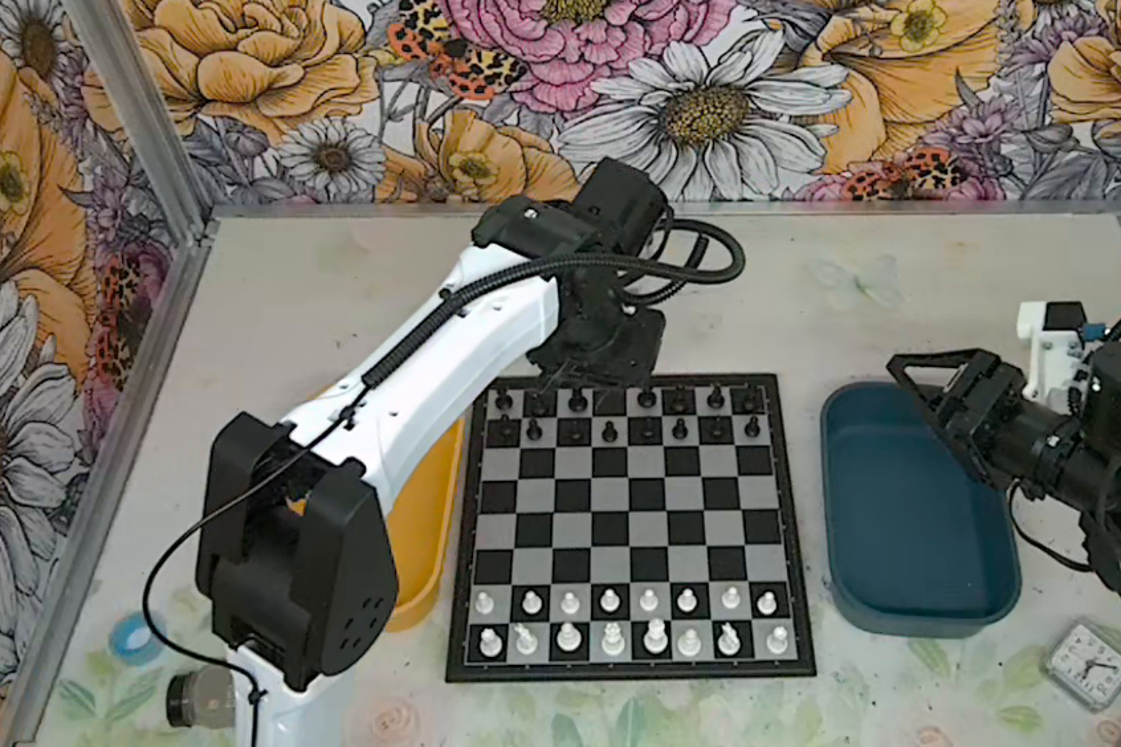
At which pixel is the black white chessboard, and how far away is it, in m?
(626, 526), 0.947 m
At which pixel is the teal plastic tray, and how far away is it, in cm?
(920, 543), 93.2 cm
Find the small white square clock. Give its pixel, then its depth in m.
(1087, 662), 0.863 m
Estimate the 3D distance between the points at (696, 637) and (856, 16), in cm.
65.4
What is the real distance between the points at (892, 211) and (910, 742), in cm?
66.2
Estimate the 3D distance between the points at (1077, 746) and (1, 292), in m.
1.01
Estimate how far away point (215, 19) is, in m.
1.07
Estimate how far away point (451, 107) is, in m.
1.16
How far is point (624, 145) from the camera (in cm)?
120.6
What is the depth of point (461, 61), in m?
1.12
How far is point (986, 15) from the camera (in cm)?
107.5
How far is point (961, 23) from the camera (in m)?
1.08
